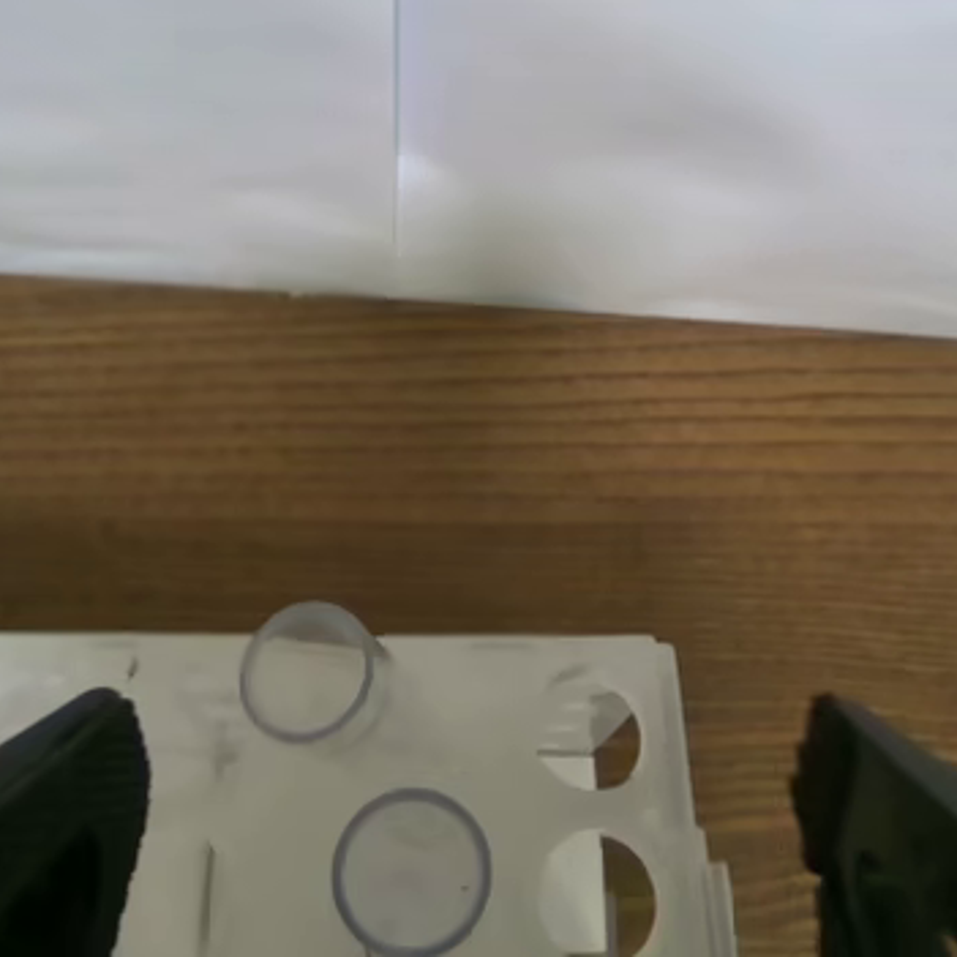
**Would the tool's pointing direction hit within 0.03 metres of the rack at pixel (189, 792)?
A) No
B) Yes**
A

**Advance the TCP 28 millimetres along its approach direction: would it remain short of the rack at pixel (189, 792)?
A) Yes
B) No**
B

